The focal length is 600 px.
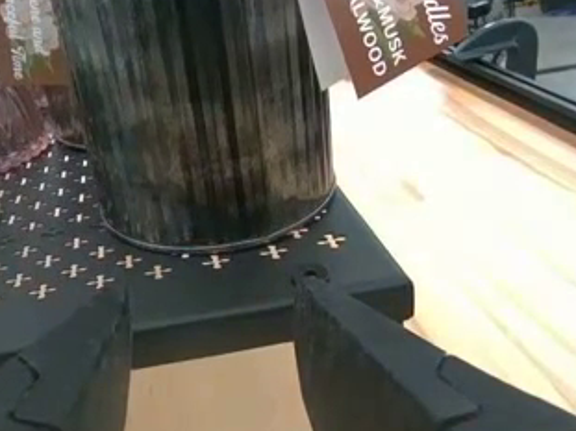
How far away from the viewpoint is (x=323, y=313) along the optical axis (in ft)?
0.31

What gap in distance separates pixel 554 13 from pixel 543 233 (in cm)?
404.4

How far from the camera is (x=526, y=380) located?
1.011 ft

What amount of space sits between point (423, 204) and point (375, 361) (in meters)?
0.39

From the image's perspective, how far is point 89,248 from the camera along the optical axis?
170 millimetres

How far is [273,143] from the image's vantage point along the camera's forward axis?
0.536 ft

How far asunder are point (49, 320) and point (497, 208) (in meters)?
0.37

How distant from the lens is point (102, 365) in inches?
2.76

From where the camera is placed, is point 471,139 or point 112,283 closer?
point 112,283

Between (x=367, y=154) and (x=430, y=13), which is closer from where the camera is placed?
(x=430, y=13)

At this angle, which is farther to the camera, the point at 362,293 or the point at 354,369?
the point at 362,293

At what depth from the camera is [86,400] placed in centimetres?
6.2

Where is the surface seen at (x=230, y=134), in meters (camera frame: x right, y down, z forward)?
(-0.015, -0.021, 0.157)

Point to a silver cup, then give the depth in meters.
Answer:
(195,69), 0.148 meters

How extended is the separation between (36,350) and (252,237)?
10.2 centimetres

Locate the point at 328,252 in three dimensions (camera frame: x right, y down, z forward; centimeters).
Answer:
(1.0, 1.0, 16.5)

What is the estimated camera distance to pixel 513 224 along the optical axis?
16.84 inches

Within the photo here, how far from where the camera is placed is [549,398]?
0.978ft
